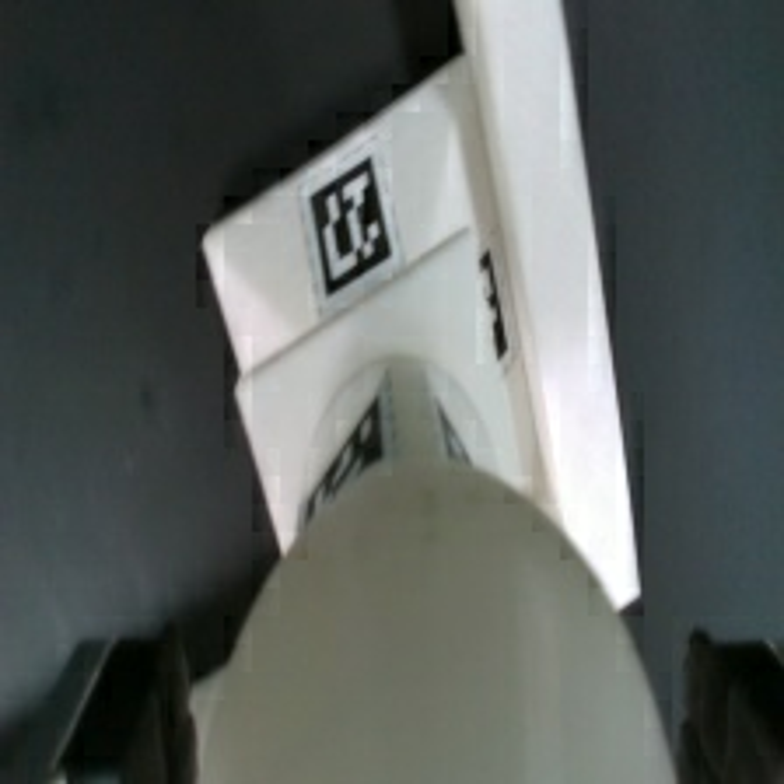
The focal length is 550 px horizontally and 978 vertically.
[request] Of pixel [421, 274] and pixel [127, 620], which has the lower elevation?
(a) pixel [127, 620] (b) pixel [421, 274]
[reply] (a) pixel [127, 620]
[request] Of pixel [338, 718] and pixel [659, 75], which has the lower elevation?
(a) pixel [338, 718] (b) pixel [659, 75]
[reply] (b) pixel [659, 75]
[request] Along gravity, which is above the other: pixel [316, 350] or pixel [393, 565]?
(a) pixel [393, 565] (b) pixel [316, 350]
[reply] (a) pixel [393, 565]
